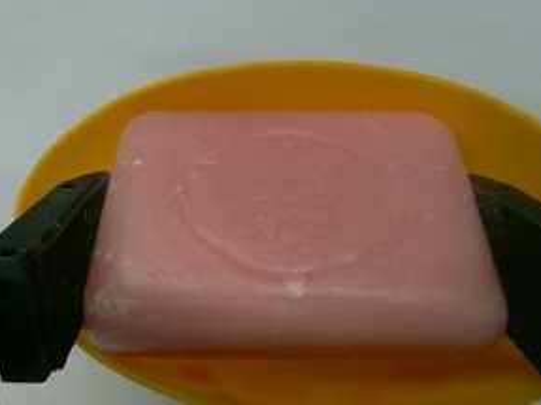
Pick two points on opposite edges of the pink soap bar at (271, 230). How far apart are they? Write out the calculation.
Physical span ≈ 7.0 cm
Edge pixels: (99, 232), (482, 228)
Span in pixels = √((482 - 99)² + (232 - 228)²) = 383 px
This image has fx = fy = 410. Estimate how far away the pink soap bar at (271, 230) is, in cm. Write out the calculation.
Depth = focal length · physical span / span in pixels = 410 · 7.0 / 383 = 7.5 cm
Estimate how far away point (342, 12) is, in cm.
16.9
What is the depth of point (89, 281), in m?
0.07
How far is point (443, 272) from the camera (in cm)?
6.9
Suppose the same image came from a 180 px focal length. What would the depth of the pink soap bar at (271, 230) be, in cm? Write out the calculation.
Depth = focal length · physical span / span in pixels = 180 · 7.0 / 383 = 3.3 cm
